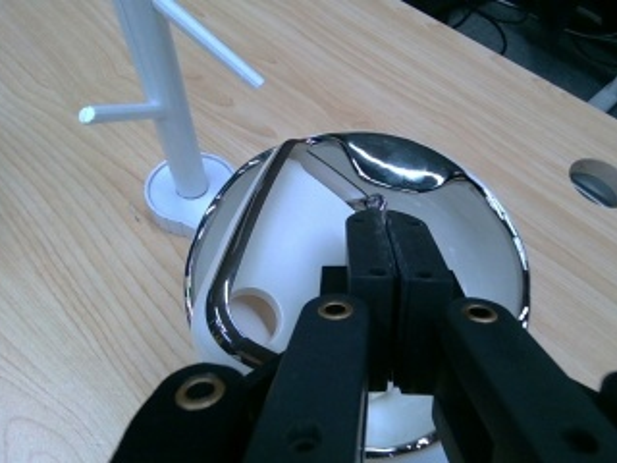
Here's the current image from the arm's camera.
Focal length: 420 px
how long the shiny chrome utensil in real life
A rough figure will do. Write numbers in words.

Four centimetres

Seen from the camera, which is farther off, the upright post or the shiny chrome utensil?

The upright post

